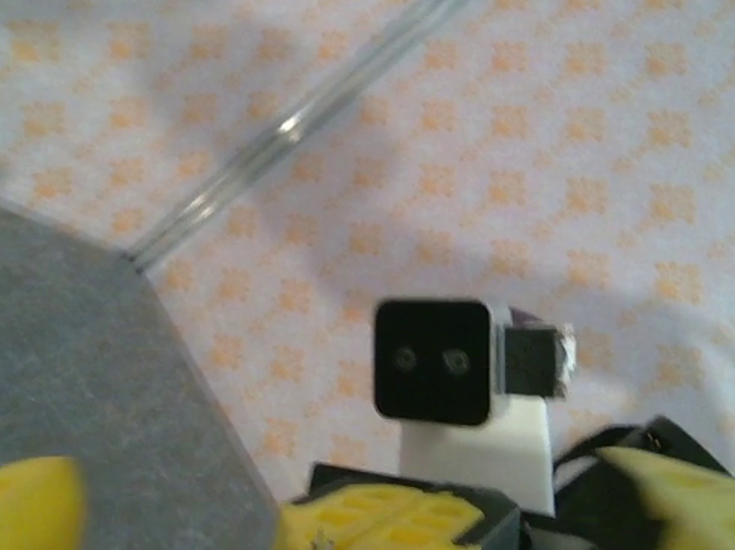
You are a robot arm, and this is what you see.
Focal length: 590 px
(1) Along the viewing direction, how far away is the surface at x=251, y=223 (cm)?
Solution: Estimated at 85cm.
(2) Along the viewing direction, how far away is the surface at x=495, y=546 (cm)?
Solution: Estimated at 13cm.
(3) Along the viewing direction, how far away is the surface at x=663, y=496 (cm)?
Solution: Estimated at 8cm.
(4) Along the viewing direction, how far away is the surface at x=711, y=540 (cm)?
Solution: Estimated at 7cm.
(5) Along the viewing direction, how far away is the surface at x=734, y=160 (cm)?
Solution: Estimated at 71cm.
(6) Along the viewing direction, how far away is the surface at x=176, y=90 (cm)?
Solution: Estimated at 69cm.
